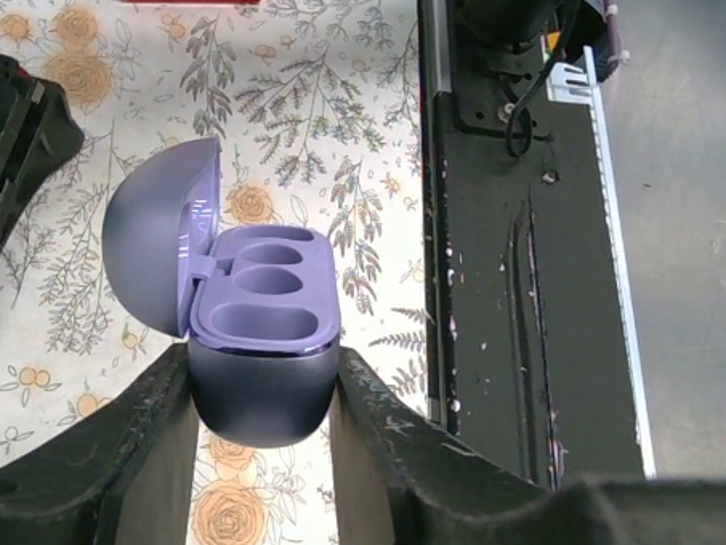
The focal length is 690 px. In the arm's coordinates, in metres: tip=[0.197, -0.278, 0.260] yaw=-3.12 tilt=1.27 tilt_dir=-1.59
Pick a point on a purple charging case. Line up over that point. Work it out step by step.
Purple charging case: pixel (233, 287)
Spot straight below the gripper: (262, 361)
Error right in the image: about -0.009 m
Error up in the image: about 0.006 m
Image right, in the arm's axes = (cos(yaw), sin(yaw)) = (cos(-3.12), sin(-3.12)) = (-1.000, -0.022)
Image up, in the arm's axes = (-sin(yaw), cos(yaw)) = (0.022, -1.000)
Move = error right * image right + error up * image up = -0.009 * (-1.000, -0.022) + 0.006 * (0.022, -1.000) = (0.009, -0.006) m
Target = tip + move = (0.197, -0.278) + (0.009, -0.006) = (0.206, -0.284) m
Length of the move = sqrt(0.009^2 + (-0.006)^2) = 0.011 m
Lined up before moving (within 0.02 m)? 0.011 < 0.02, so yes
